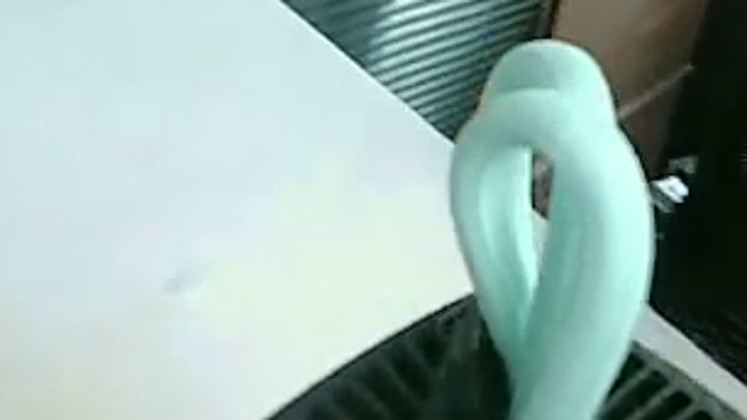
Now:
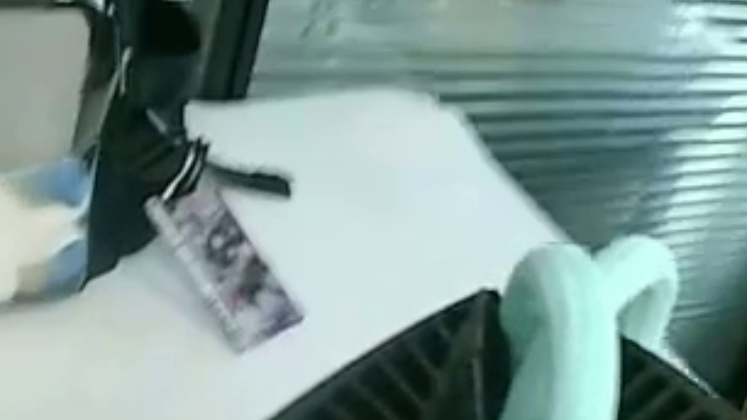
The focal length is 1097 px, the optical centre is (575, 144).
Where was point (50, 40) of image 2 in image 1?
out of view
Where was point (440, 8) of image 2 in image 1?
out of view
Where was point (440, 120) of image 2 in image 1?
out of view
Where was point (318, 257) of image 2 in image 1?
out of view
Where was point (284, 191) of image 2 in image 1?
out of view
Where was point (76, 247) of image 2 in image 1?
out of view
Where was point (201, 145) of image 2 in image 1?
out of view
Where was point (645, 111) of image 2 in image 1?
out of view
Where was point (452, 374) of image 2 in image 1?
on the gripper
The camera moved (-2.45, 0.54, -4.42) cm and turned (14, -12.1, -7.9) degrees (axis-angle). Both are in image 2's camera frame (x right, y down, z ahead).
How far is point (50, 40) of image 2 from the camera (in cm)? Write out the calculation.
Same point in image 1: out of view, so can't triangulate
Depth ~ 50.9 cm
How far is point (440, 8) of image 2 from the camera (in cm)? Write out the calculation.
Same point in image 1: out of view, so can't triangulate
Depth ~ 89.5 cm
